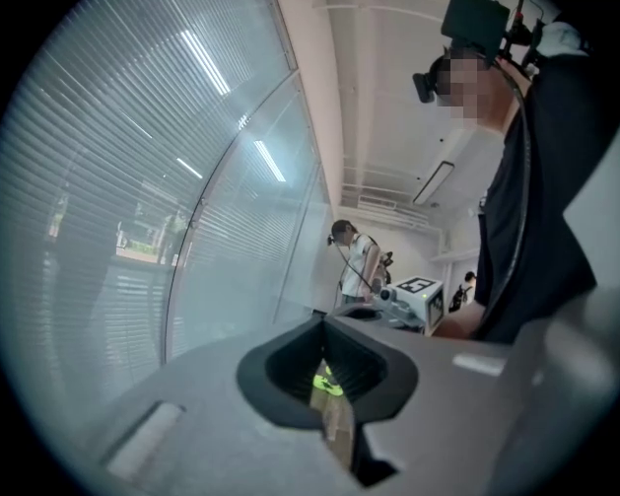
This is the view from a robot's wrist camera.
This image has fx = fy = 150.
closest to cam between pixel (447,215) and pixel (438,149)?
Pixel (438,149) is the nearer one.
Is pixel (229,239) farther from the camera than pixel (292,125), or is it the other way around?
Pixel (292,125) is farther.
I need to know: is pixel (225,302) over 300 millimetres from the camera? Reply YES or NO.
YES
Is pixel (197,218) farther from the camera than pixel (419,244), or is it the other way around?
It would be pixel (419,244).
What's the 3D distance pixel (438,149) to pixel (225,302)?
roughly 4153 millimetres
